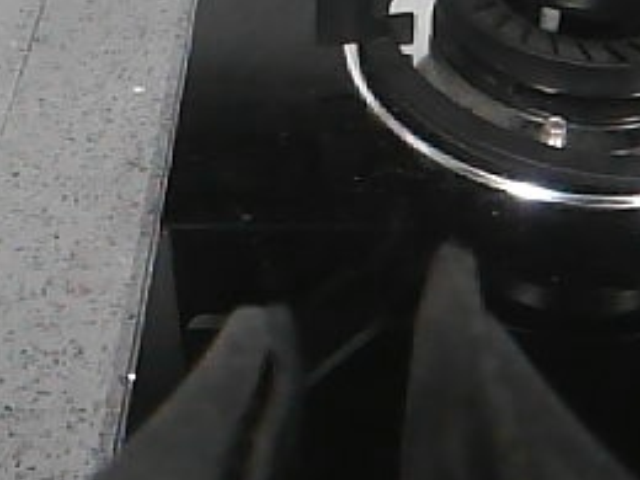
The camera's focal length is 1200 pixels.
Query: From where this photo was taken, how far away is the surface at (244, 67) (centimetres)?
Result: 44.5
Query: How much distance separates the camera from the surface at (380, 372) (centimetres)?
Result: 35.1
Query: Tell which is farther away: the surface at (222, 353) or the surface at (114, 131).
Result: surface at (114, 131)
